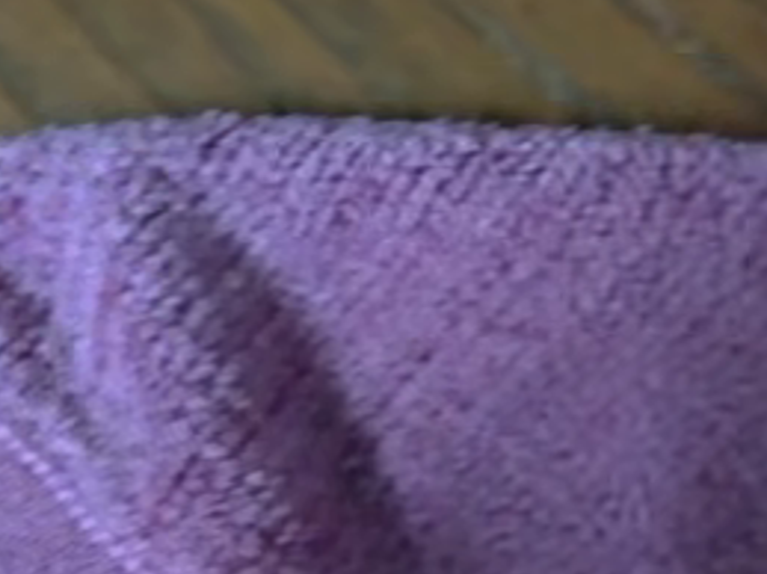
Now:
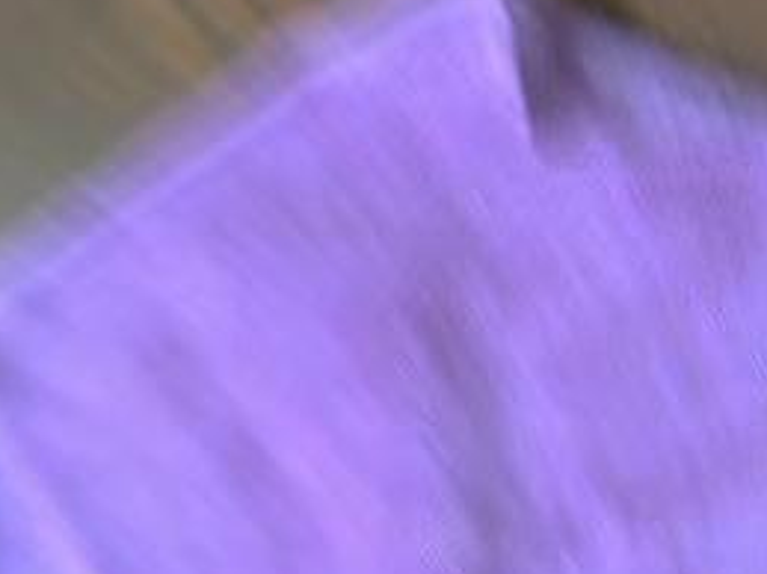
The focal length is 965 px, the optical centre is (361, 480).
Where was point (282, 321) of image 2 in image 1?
out of view
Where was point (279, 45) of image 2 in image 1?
out of view
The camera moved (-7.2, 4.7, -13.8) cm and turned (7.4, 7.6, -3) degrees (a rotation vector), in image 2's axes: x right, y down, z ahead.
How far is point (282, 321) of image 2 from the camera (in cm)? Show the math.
Match in image 1: out of view, so can't triangulate
Depth by eye ~ 28.0 cm
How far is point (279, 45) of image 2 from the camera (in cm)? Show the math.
Match in image 1: out of view, so can't triangulate
Depth by eye ~ 27.9 cm
